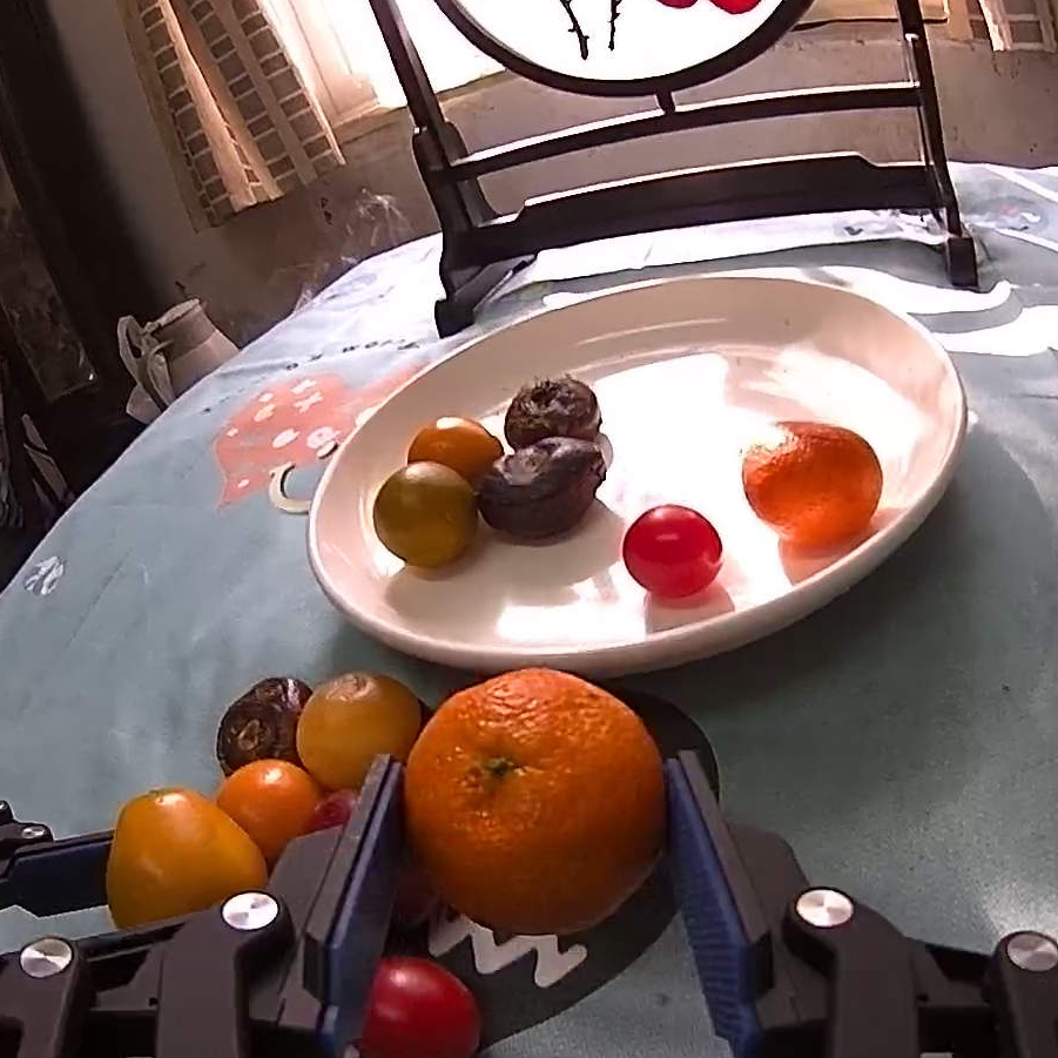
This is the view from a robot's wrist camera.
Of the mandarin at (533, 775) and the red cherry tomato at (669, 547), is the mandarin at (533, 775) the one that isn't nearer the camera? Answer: No.
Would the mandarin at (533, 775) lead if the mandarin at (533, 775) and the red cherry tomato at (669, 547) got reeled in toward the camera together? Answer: Yes.
